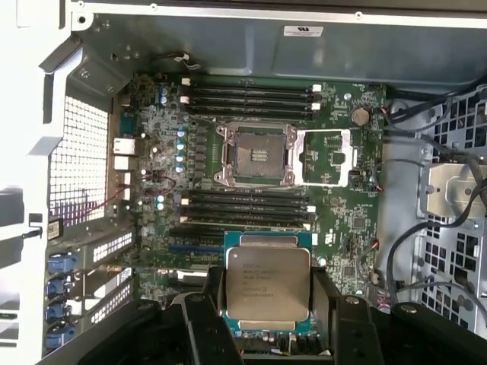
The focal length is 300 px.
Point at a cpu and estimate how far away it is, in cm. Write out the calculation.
Pixel: (267, 283)
Endpoints: (265, 329), (266, 232)
Size in the image = √((266 - 265)² + (329 - 232)²) = 97 px
Physical size ≈ 5.0 cm
Distance = focal length · physical size / size in the image = 300 · 5.0 / 97 = 15.5 cm
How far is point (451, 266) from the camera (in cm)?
31.1
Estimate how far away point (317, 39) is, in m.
0.250
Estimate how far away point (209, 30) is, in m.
0.247
